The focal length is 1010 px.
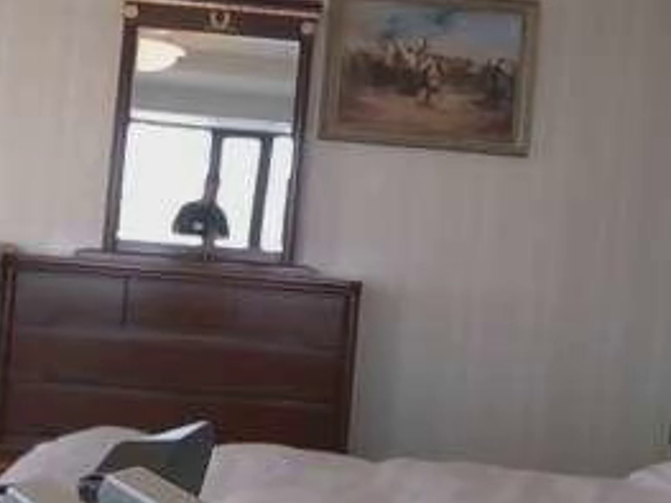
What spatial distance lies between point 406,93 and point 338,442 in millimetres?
1328

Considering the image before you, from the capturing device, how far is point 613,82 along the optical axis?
3800 mm

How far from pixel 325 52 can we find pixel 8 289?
55.45 inches

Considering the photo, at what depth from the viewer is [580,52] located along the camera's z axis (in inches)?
149.37

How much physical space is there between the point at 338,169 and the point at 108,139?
85.0 cm

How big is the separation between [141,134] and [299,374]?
109.3 centimetres

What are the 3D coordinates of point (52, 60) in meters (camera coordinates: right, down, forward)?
(-1.033, -0.705, 3.720)

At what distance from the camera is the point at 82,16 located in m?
3.72

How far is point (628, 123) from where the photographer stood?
3.80 metres

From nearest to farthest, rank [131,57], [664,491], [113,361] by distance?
[664,491] < [113,361] < [131,57]

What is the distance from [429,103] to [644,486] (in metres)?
2.22

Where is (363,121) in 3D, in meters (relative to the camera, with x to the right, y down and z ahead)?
(0.109, -0.490, 3.759)

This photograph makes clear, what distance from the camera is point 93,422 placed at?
3264 mm

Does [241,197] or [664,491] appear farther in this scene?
[241,197]

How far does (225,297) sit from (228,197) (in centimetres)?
56.1

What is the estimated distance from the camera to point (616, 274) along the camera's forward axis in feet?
12.49

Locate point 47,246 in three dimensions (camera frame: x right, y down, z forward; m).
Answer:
(-1.045, -0.022, 3.728)

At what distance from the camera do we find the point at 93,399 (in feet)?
10.73

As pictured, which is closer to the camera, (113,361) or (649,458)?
(113,361)

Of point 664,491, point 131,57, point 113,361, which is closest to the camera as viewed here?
point 664,491

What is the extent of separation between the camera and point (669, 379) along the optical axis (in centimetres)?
381.7

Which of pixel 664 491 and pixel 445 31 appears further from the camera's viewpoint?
pixel 445 31

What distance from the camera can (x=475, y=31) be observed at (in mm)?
3770
